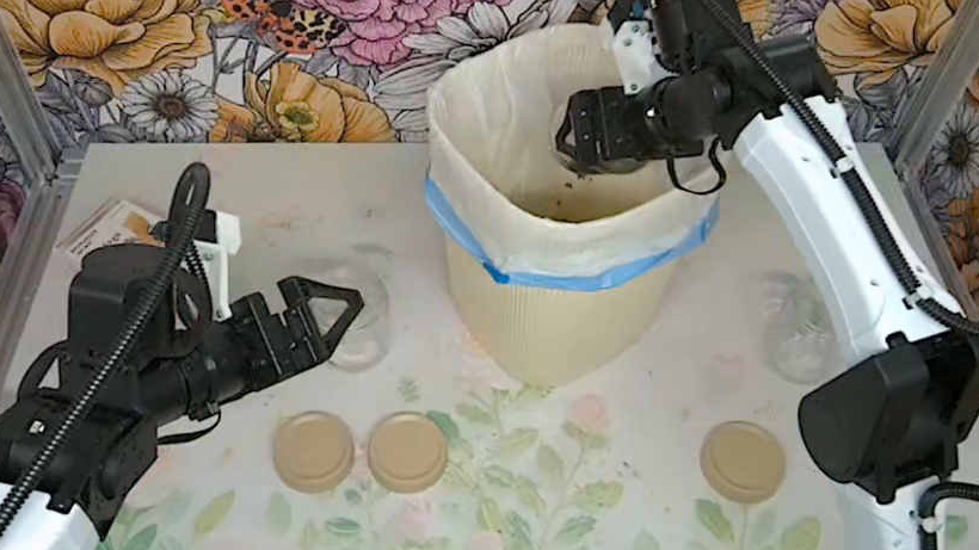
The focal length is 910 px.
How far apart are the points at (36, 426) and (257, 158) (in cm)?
77.0
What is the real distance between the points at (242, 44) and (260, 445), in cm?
50.3
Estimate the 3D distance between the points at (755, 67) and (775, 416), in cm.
49.5
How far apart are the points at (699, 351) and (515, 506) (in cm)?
29.4
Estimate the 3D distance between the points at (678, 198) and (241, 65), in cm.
62.4
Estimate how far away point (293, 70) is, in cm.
117.9
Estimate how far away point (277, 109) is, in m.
1.229
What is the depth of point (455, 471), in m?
0.941
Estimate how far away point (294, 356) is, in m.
0.653
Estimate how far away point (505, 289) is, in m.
0.824
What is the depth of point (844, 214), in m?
0.588
